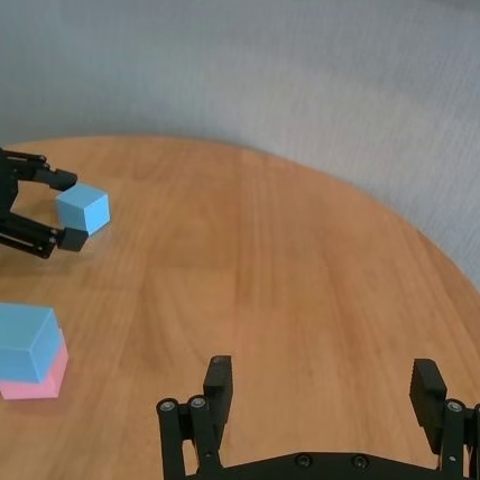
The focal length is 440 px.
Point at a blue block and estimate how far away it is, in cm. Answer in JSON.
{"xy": [16, 344], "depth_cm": 22.5}
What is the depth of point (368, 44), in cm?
45.7
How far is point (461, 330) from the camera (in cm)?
37.3
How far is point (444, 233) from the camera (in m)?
0.531
